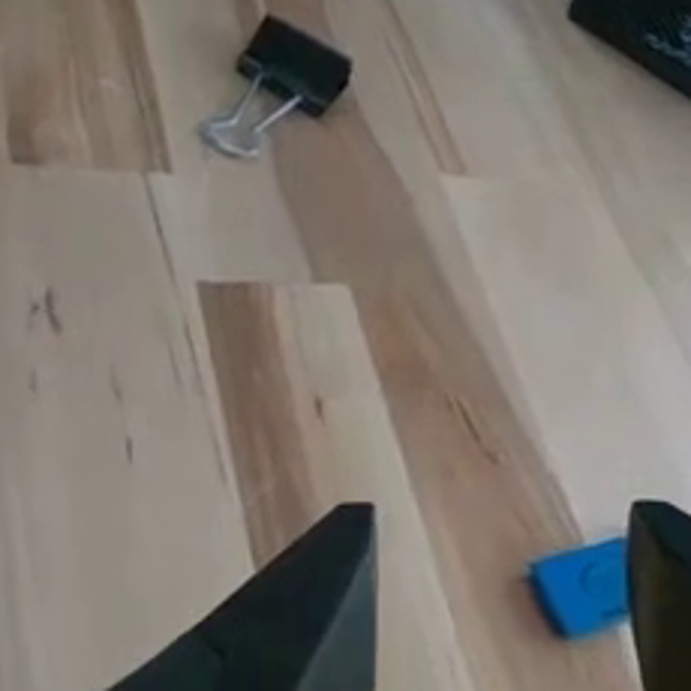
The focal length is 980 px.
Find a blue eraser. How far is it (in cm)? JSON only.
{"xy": [581, 584], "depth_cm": 23.9}
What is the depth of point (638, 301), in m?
0.320
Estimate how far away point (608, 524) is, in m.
0.261
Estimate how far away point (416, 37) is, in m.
0.362
